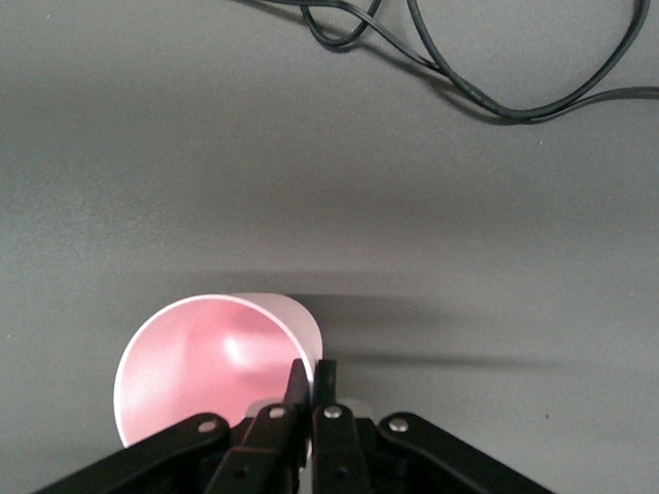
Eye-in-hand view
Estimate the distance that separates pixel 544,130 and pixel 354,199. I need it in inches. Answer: 4.4 inches
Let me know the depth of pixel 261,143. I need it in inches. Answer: 9.1 inches
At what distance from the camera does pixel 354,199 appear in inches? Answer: 8.9 inches
